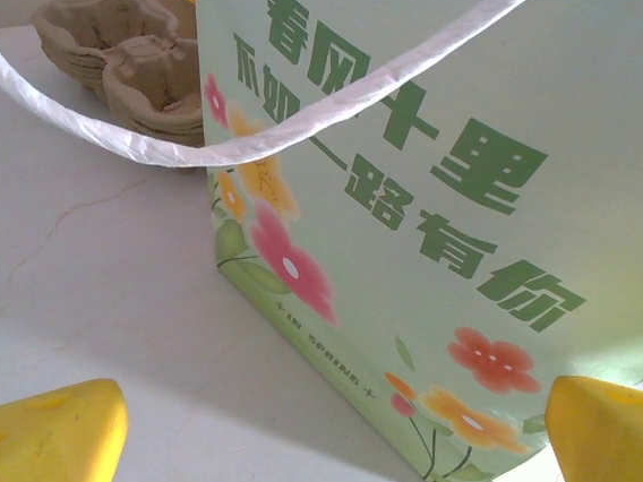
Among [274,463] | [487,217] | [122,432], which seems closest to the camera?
[122,432]

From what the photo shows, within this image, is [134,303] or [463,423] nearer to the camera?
[463,423]

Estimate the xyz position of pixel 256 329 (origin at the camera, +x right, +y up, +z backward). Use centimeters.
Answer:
(-4.3, -5.9, -29.5)

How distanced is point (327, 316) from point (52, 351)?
17.1 cm

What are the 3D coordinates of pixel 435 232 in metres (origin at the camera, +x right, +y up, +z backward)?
(0.036, 0.003, -0.140)

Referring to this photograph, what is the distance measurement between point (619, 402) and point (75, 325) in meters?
0.291

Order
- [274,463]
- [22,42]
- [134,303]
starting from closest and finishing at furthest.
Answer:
1. [274,463]
2. [134,303]
3. [22,42]

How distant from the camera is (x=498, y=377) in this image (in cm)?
15.6

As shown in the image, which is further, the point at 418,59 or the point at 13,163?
the point at 13,163

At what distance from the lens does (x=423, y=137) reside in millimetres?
124

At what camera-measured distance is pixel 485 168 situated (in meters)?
0.115

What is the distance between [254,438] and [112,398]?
180mm

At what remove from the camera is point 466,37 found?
0.097 metres

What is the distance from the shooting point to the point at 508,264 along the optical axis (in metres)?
0.125

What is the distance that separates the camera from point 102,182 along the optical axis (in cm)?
35.7

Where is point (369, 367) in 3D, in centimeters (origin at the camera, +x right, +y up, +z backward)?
(2.4, -6.4, -22.5)

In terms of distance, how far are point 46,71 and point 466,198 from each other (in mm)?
470

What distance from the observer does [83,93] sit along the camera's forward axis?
16.77 inches

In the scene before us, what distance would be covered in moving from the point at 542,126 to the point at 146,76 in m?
0.343

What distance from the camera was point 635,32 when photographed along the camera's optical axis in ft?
0.257

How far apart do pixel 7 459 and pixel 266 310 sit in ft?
0.751

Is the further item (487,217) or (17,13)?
(17,13)

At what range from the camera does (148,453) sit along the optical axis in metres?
0.241
